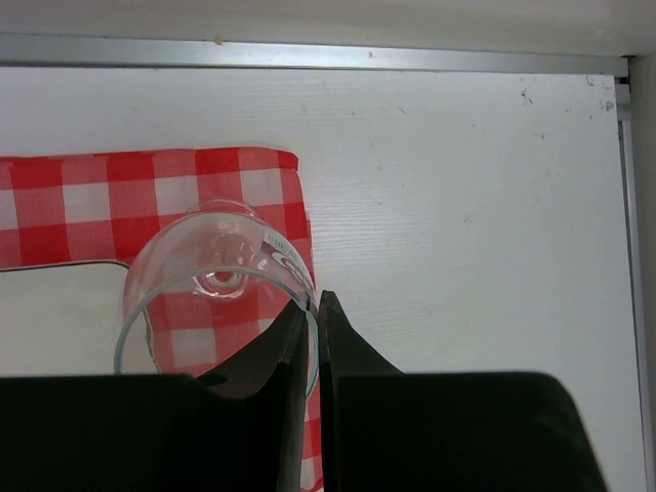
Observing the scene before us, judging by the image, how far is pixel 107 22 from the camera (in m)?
0.30

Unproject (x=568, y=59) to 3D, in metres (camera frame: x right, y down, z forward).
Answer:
(0.246, -0.195, 0.413)

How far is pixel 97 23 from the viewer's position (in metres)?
0.30

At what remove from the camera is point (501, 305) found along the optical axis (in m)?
0.39

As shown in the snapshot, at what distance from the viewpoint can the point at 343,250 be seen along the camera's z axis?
35.3 cm

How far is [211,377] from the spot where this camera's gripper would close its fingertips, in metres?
0.08

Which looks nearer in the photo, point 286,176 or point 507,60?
point 286,176

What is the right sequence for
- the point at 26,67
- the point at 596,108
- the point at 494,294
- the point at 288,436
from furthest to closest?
1. the point at 596,108
2. the point at 494,294
3. the point at 26,67
4. the point at 288,436

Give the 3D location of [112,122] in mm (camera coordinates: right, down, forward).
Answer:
(-168, -98, 310)

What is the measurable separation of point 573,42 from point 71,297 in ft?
1.64

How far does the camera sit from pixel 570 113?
0.41m

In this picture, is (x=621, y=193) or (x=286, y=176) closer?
(x=286, y=176)

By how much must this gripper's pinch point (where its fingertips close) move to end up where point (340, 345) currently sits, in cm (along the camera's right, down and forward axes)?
(0.8, 0.3, -5.6)

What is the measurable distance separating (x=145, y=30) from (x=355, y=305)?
278mm

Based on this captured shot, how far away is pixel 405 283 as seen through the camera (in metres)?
0.37

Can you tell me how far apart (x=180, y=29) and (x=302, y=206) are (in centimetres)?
16.7

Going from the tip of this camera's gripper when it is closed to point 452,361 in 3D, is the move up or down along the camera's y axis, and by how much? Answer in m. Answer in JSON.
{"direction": "down", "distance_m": 0.085}

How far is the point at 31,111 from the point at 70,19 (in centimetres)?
7.2

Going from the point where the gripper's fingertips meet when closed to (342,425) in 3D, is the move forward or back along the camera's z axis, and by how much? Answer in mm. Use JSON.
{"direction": "back", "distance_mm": 117}

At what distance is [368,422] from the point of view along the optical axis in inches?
1.22

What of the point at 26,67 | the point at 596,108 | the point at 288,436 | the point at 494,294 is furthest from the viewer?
the point at 596,108

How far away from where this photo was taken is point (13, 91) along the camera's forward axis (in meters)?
0.29

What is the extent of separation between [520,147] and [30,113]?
0.42 m

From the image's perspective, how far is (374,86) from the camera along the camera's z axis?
36.3 centimetres

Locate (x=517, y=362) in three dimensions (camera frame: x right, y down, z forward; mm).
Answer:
(183, 111, 394)

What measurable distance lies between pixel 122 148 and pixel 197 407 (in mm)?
323
